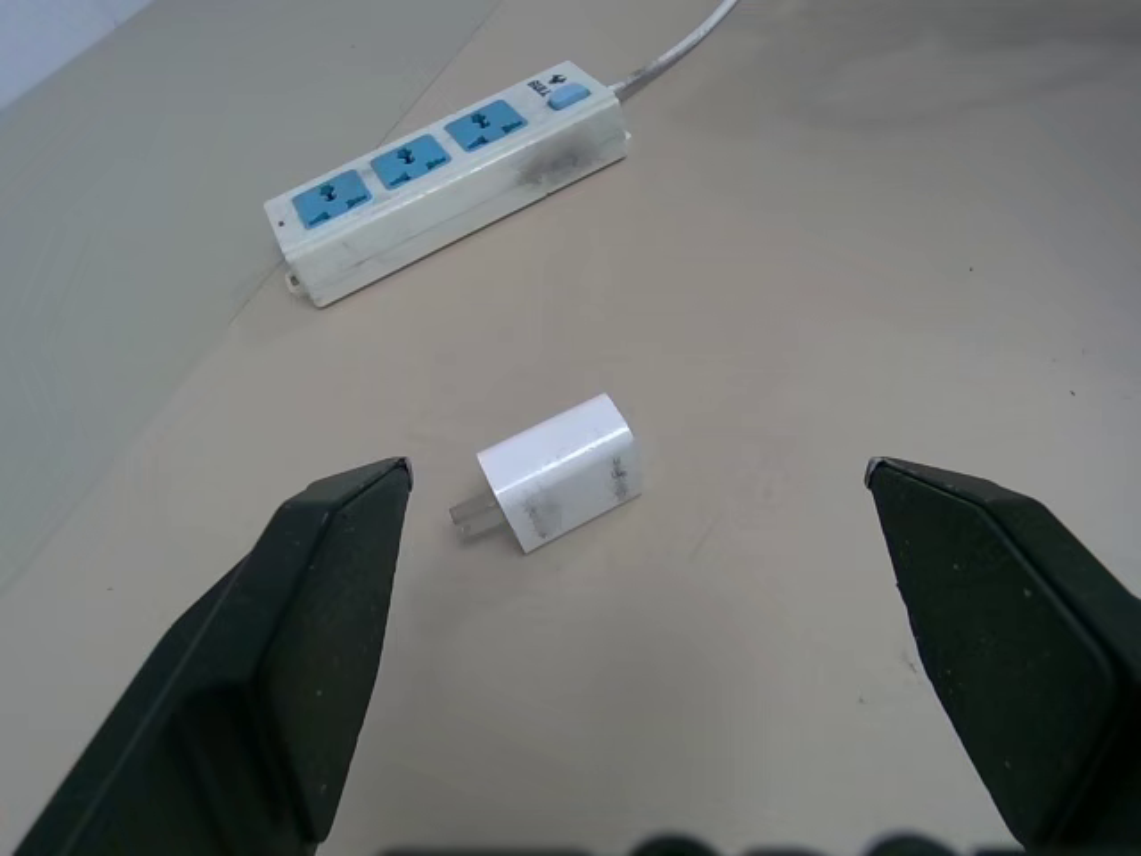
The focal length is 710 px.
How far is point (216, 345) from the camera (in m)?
0.33
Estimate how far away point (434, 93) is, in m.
0.42
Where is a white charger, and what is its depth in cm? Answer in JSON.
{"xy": [562, 473], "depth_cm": 21.3}
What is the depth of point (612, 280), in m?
0.30
